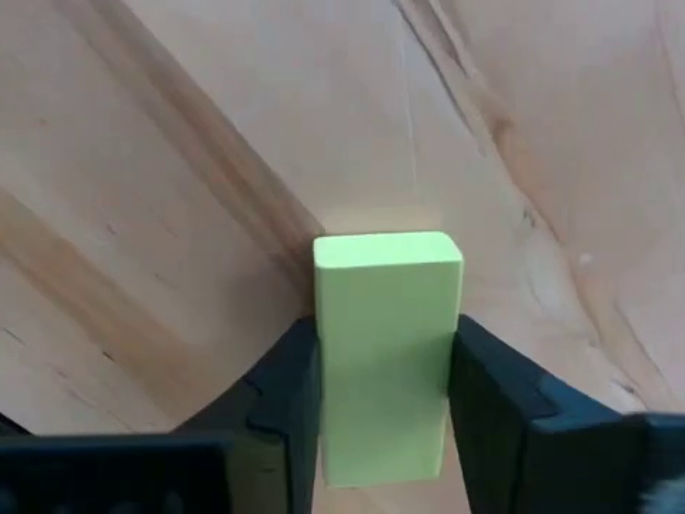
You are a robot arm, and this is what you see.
Q1. What depth does the camera see the yellow-green block at (386, 329) at? Give it in centimetres.
A1. 9.3 cm.

Q2. What depth does the camera see the surface at (253, 164) at? Give it in centimetres.
A2. 9.3 cm.

Q3. What depth does the camera see the surface at (140, 39) at? Give it in centimetres.
A3. 8.2 cm.

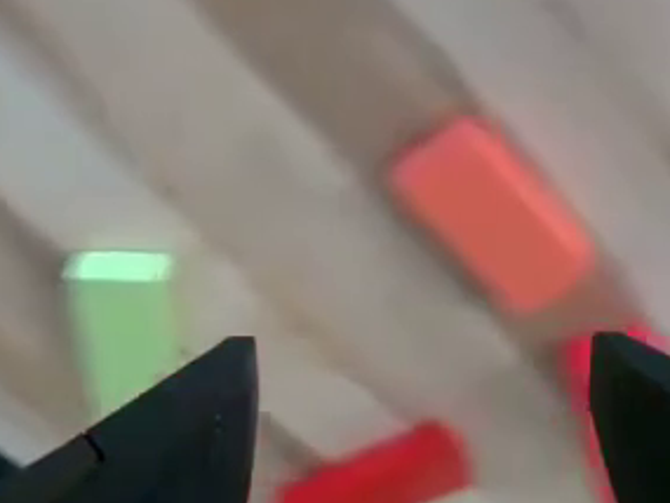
Q4. What depth does the camera see the green block at (123, 313) at? Give it in centimetres.
A4. 24.6 cm.

Q5. What depth does the camera see the surface at (530, 294) at? Give it in centimetres.
A5. 23.2 cm.

Q6. What depth does the camera see the orange block at (487, 217) at? Give it in centimetres.
A6. 21.9 cm.

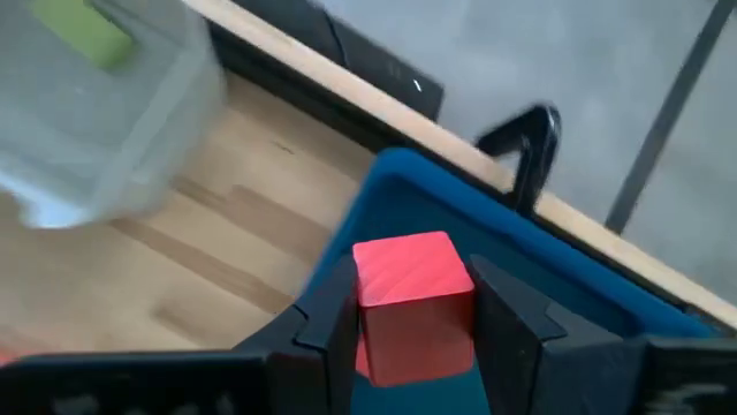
Q7. What depth does the camera see the red block at (410, 302) at? Give it in centimetres.
A7. 8.9 cm.

Q8. What depth does the camera see the surface at (211, 398) at? Give it in centimetres.
A8. 3.6 cm.

Q9. What depth does the camera see the surface at (115, 221) at? Give it in centimetres.
A9. 26.5 cm.

